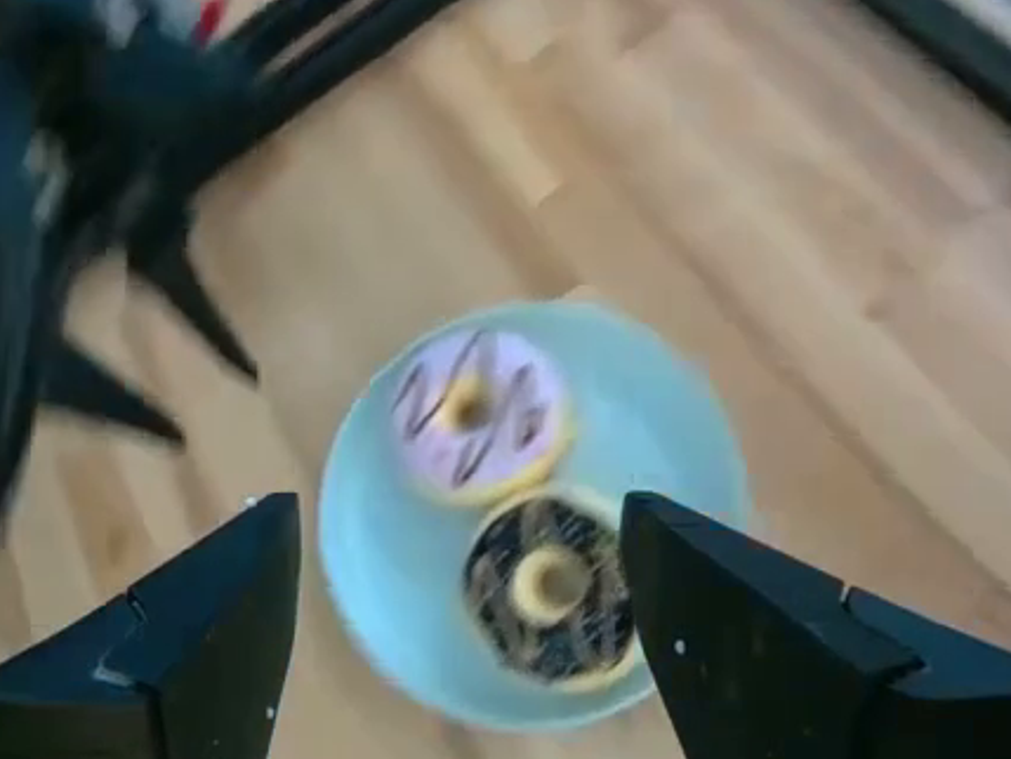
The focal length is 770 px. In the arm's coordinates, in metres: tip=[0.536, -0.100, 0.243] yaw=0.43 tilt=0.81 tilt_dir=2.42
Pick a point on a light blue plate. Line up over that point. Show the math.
Light blue plate: pixel (656, 444)
Going straight down, the gripper lands at: (659, 638)
Offset right in the image ≈ 0.008 m
Offset up in the image ≈ 0.081 m
Image right, in the arm's axes = (cos(yaw), sin(yaw)) = (cos(0.43), sin(0.43)) = (0.909, 0.417)
Image up, in the arm's axes = (-sin(yaw), cos(yaw)) = (-0.417, 0.909)
Move = offset right × image right + offset up × image up = 0.008 × (0.909, 0.417) + 0.081 × (-0.417, 0.909) = (-0.027, 0.077) m
Goal = tip + move = (0.536, -0.100) + (-0.027, 0.077) = (0.509, -0.023) m
Distance to move = √((-0.027)² + 0.077²) = 0.082 m
Lined up before moving (within 0.02 m)? 0.082 ≥ 0.02, so no
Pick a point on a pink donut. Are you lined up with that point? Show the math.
Pink donut: pixel (484, 397)
Going straight down, the gripper lands at: (659, 638)
Offset right in the image ≈ -0.062 m
Offset up in the image ≈ 0.105 m
Image right, in the arm's axes = (cos(yaw), sin(yaw)) = (cos(0.43), sin(0.43)) = (0.909, 0.417)
Image up, in the arm's axes = (-sin(yaw), cos(yaw)) = (-0.417, 0.909)
Move = offset right × image right + offset up × image up = -0.062 × (0.909, 0.417) + 0.105 × (-0.417, 0.909) = (-0.100, 0.070) m
Goal = tip + move = (0.536, -0.100) + (-0.100, 0.070) = (0.436, -0.030) m
Distance to move = √((-0.100)² + 0.070²) = 0.122 m
Lined up (within 0.02 m)? 0.122 ≥ 0.02, so no
